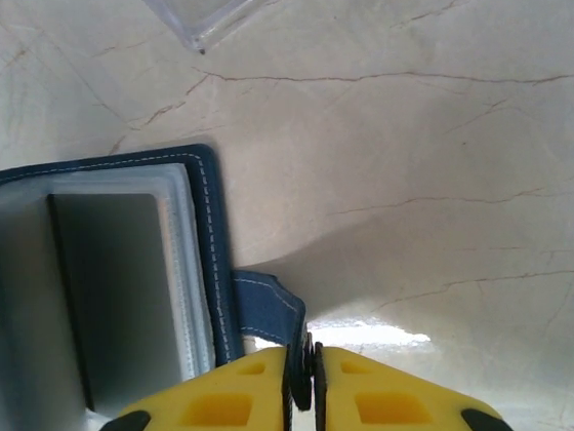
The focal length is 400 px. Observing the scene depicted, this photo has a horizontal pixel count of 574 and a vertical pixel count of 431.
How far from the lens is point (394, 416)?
0.234 feet

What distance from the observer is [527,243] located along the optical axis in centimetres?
9.2

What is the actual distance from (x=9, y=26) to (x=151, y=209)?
0.311 feet

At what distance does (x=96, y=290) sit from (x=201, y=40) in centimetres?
9.2

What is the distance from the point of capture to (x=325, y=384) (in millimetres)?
73

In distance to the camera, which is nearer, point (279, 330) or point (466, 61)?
point (466, 61)

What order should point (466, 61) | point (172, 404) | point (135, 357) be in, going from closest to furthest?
point (172, 404) < point (466, 61) < point (135, 357)

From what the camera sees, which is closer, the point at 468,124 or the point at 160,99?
the point at 468,124

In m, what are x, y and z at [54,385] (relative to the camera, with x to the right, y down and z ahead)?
(-0.080, 0.059, 0.140)

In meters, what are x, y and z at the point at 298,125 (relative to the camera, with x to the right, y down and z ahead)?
(0.003, -0.025, 0.110)

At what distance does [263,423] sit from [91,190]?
10.4cm

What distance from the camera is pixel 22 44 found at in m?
0.149

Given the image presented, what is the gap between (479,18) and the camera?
87 millimetres

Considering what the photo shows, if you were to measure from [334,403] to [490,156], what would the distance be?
0.065 m

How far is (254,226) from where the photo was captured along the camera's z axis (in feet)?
0.402

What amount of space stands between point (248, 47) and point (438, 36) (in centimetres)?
5.0

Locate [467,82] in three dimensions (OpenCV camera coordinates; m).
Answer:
(0.041, -0.030, 0.091)

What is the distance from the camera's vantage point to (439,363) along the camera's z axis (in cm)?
10.7

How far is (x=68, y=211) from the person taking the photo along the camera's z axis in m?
0.140

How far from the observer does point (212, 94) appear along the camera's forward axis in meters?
0.120

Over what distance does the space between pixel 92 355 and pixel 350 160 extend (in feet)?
0.397

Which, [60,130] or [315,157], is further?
[60,130]

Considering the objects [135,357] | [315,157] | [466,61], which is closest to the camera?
[466,61]
